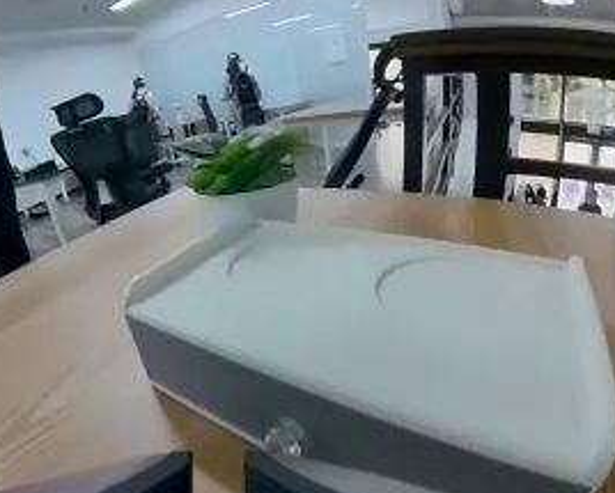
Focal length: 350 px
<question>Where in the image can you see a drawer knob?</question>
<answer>(283, 439)</answer>
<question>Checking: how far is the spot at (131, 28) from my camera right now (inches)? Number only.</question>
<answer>195.5</answer>
